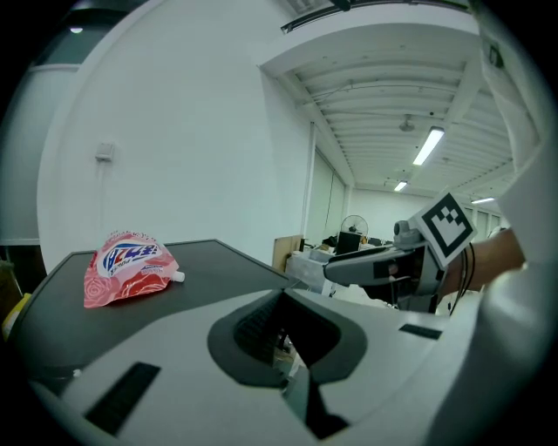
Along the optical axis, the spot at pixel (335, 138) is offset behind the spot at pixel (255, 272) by 192 cm.
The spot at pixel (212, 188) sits 78 cm from the camera.
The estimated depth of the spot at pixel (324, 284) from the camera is 131 cm.
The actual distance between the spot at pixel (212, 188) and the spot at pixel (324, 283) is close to 137 cm.
